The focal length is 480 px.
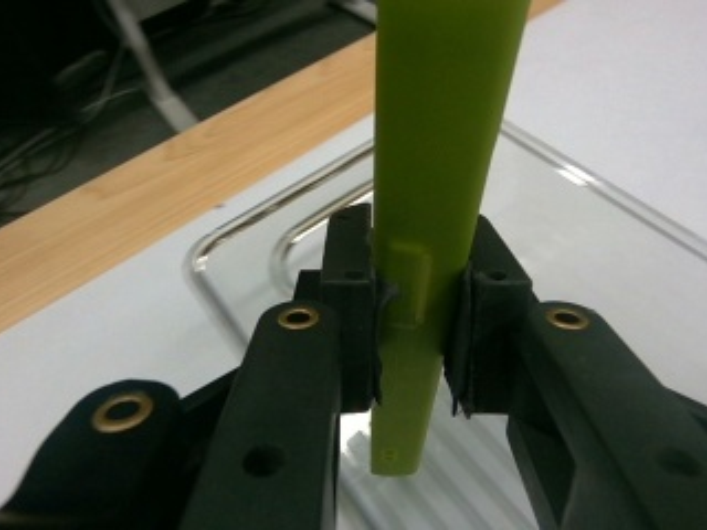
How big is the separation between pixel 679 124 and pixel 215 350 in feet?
0.816

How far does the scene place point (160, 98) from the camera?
1.471 meters

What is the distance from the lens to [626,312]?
17.9 centimetres

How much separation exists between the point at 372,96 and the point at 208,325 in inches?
7.54

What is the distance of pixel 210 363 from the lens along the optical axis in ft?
0.623

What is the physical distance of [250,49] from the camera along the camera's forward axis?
5.350ft

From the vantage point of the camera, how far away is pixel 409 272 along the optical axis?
0.281 feet

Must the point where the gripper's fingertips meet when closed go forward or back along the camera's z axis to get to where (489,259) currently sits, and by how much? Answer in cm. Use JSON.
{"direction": "back", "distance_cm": 2.3}

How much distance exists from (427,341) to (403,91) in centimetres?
5.0

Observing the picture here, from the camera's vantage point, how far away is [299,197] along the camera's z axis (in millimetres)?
240

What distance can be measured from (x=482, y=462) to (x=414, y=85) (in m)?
0.129

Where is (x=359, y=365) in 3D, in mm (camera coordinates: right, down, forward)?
(1, 18, 87)

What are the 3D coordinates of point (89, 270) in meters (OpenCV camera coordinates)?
(-0.138, 0.003, 0.256)

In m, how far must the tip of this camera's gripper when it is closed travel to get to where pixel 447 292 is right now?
0.023

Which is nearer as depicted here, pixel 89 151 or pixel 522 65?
pixel 522 65

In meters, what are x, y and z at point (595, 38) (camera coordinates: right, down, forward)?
(0.151, -0.141, 0.292)

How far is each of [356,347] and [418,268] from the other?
0.71 inches

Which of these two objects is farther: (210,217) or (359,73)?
(359,73)

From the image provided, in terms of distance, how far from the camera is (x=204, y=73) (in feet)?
5.141

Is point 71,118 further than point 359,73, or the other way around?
point 71,118

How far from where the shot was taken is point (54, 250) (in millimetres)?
268

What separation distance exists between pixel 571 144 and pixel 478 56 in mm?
204

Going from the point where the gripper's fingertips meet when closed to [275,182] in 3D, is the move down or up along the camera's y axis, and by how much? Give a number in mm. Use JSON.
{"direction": "up", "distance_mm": 45}

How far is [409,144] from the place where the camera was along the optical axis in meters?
0.070

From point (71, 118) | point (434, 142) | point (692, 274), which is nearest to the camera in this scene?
point (434, 142)

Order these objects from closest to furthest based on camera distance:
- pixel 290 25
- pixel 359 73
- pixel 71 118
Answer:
1. pixel 359 73
2. pixel 71 118
3. pixel 290 25

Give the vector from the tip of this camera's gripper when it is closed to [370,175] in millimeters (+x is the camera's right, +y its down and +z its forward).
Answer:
(-6, -47, 131)
